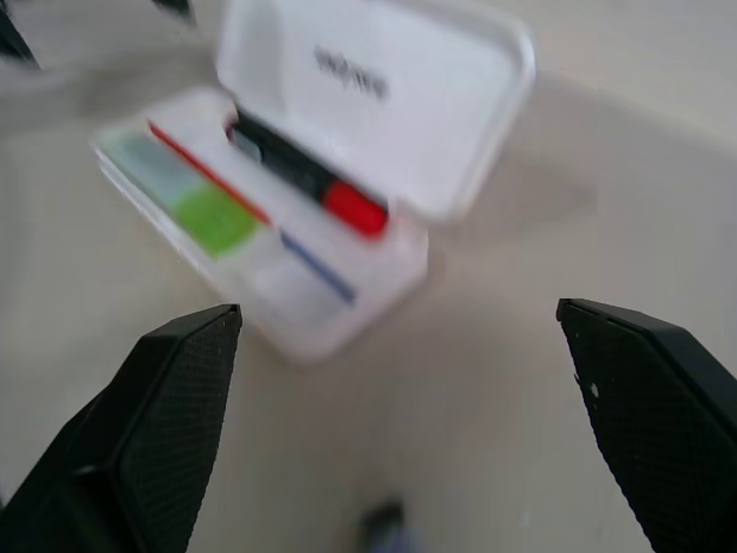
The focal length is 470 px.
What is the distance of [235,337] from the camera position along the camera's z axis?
10.1 cm

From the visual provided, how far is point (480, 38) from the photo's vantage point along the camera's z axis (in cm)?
19.9

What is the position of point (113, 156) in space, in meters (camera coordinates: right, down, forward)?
(-0.151, -0.071, 0.274)

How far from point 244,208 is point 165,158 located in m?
0.07

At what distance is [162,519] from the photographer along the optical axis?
0.06 meters

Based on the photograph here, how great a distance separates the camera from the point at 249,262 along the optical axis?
0.23 m

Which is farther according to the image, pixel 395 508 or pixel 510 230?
pixel 510 230

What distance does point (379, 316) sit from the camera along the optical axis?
227 mm

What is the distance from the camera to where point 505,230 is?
25.7 cm

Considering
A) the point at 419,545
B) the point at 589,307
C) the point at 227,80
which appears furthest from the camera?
the point at 227,80

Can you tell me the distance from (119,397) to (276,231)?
0.19 metres

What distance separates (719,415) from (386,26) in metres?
0.23

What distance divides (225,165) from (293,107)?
54 millimetres

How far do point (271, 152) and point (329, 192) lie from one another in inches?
1.87

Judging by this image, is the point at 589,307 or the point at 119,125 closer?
the point at 589,307

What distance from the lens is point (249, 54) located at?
0.952 feet

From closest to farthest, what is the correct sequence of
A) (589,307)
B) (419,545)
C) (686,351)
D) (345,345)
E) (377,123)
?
(686,351) < (589,307) < (419,545) < (345,345) < (377,123)

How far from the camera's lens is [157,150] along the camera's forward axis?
28.0 cm

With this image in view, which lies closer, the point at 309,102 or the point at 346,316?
the point at 346,316

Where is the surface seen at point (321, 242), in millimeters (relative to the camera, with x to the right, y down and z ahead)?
(-25, -18, 249)

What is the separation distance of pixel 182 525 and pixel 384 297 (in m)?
0.16

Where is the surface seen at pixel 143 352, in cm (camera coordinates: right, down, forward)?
(-3.4, 1.1, 7.0)

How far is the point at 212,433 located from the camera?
0.267 feet
